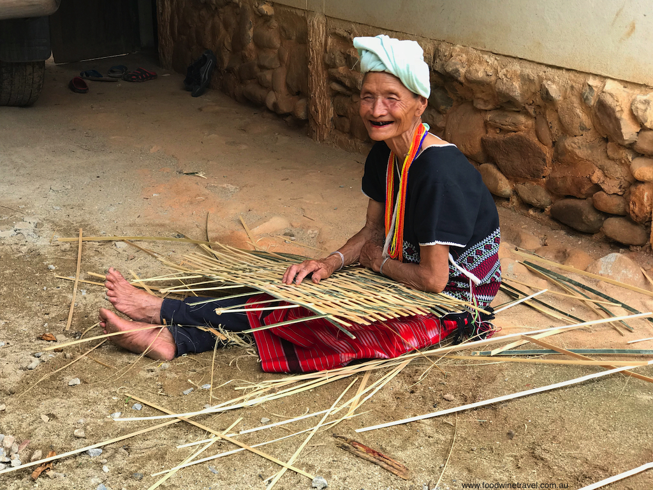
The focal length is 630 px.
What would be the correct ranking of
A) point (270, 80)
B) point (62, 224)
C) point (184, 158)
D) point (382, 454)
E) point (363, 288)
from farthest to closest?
point (270, 80) → point (184, 158) → point (62, 224) → point (363, 288) → point (382, 454)

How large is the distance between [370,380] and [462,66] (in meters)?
2.12

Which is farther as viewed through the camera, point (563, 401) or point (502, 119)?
point (502, 119)

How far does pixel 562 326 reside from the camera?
251cm

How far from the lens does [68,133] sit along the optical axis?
465cm

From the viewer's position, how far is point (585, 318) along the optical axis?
8.70ft

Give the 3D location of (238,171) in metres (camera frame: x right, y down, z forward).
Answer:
(-0.59, -0.49, 4.22)

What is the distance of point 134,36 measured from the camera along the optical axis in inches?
293

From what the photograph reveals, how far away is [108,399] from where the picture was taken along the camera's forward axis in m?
2.00

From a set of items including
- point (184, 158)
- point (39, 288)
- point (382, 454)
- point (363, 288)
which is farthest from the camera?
point (184, 158)

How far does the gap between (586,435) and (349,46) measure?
3.21 meters

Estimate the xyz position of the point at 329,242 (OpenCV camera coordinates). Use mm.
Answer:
(15, -12, 3301)

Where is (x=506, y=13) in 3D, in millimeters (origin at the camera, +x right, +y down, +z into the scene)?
(937, -1207, 3287)

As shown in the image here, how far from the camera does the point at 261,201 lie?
148 inches

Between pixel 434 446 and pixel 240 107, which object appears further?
pixel 240 107

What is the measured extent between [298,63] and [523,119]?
6.86 feet

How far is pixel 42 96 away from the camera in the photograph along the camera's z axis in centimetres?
552

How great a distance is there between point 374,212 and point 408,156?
39 cm

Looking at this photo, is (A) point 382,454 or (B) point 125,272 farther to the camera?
(B) point 125,272

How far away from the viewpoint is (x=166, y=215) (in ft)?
11.5

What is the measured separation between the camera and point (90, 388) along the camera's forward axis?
2049 millimetres

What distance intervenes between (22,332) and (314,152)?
8.93 ft

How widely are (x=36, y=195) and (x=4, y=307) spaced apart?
1244 millimetres
